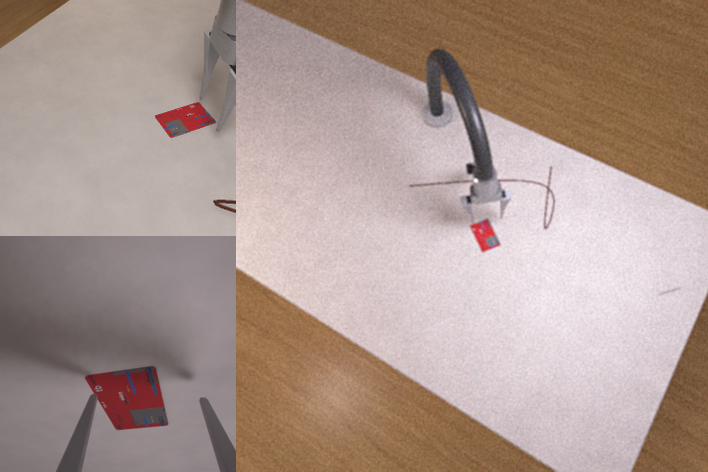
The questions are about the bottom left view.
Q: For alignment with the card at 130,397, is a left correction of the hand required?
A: Yes.
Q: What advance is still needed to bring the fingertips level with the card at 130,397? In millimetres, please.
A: Approx. 16 mm.
